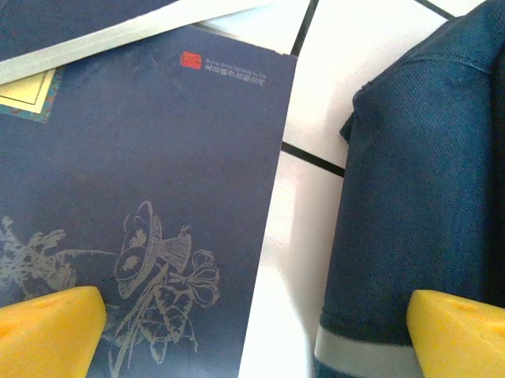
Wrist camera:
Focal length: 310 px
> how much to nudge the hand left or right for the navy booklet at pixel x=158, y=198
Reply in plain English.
34 millimeters to the left to line up with the navy booklet at pixel x=158, y=198.
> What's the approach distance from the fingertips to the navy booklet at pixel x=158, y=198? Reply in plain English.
About 28 millimeters, forward only.
